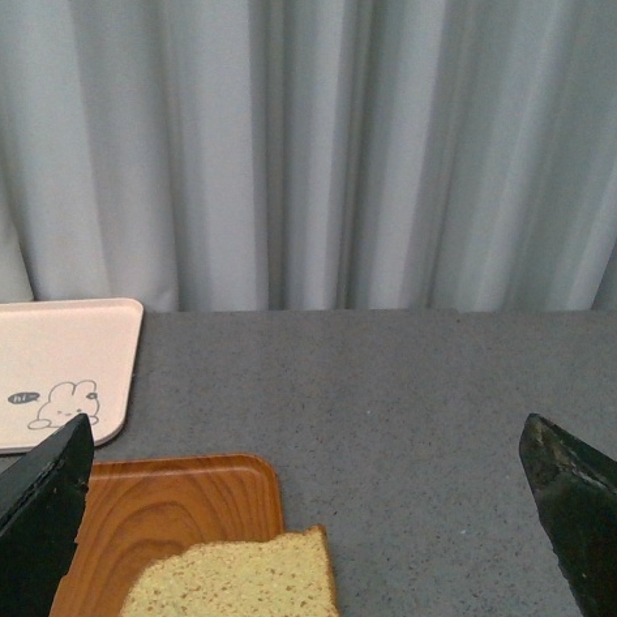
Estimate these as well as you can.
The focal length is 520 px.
fingertips to the bread near <281, 577> along approach axis = 13 cm
the bread near <281, 577> vertical displacement from fingertip boresight, wrist camera = down: 26 cm
